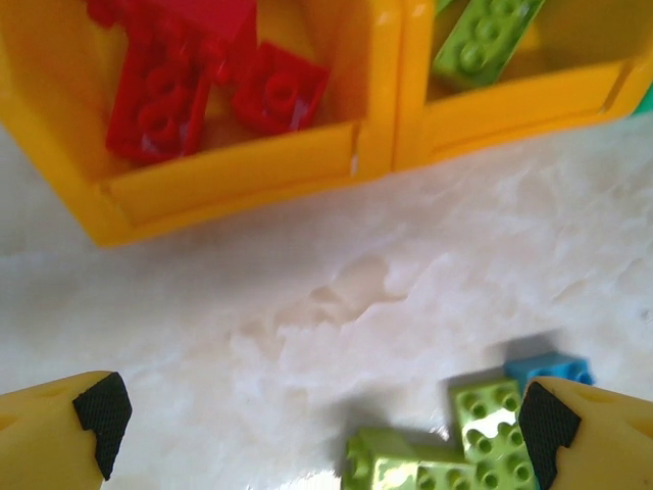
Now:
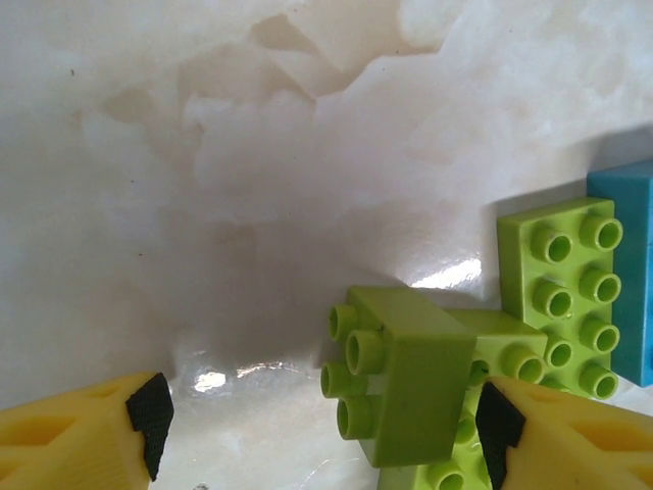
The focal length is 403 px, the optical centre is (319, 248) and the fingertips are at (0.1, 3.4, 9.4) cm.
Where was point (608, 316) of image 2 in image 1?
[524, 458]
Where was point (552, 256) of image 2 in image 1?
[476, 415]
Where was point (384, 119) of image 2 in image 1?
[377, 334]
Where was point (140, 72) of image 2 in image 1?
[258, 313]
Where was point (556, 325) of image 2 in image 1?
[486, 460]
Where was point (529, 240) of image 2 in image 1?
[463, 404]
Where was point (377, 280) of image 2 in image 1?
[374, 423]
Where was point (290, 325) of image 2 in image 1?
[322, 447]
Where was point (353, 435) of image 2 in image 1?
out of view
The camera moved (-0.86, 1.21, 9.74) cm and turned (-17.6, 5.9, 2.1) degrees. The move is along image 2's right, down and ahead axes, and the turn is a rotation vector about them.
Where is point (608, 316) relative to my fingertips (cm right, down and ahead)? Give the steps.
In image 1: (524, 458)
Lens distortion: small
Corrected for the turn = (524, 458) rotated by (17.6, -5.9, -2.1) degrees = (462, 307)
Parallax in x = 462 - 608 = -146 px
Pixels from centre = 462 - 319 = 143 px
Depth = (focal length · move right - pixels from centre · move ahead) / parallax = (403 · (-0.86) - 143 · 9.74) / (-146) = (-346.58 - 1392.82) / (-146) = -1739.4 / (-146) = 11.9 cm
Right of the camera ≈ 8.7 cm
Down from the camera ≈ 2.1 cm
From the fingertips = (right, down, depth) - fingertips = (8.7, 2.1, 11.9) - (0.1, 3.4, 9.4) = (8.6, -1.3, 2.5) cm
Between the fingers? no
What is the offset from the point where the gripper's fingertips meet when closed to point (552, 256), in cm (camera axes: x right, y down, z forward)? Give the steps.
In image 1: (476, 415)
Lens distortion: small
Corrected for the turn = (476, 415) rotated by (17.6, -5.9, -2.1) degrees = (424, 275)
Parallax in x = 424 - 552 = -128 px
Pixels from centre = 424 - 319 = 105 px
Depth = (focal length · move right - pixels from centre · move ahead) / parallax = (403 · (-0.86) - 105 · 9.74) / (-128) = (-346.58 - 1022.7) / (-128) = -1369.28 / (-128) = 10.7 cm
Right of the camera = (x - centre x) · depth / focal length = (552 - 319) · 10.7 / 403 = 6.2 cm
Down from the camera = (y - centre y) · depth / focal length = (256 - 248) · 10.7 / 403 = 0.2 cm
From the fingertips = (right, down, depth) - fingertips = (6.2, 0.2, 10.7) - (0.1, 3.4, 9.4) = (6.1, -3.2, 1.3) cm
Between the fingers? no
